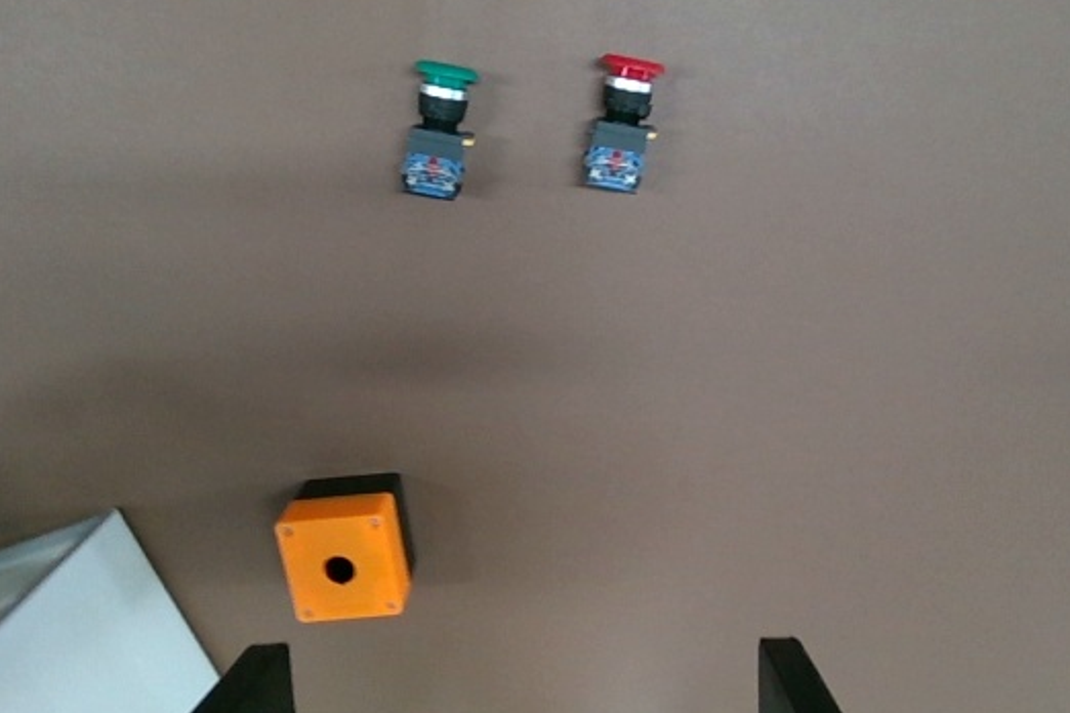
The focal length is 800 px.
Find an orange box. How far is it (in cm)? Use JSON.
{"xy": [343, 554], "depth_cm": 52.6}
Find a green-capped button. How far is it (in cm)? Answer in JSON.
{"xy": [445, 126], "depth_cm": 48.4}
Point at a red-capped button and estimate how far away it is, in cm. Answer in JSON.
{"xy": [620, 121], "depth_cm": 48.0}
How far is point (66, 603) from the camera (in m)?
0.50
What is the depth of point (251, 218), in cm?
51.5
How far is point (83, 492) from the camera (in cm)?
57.6
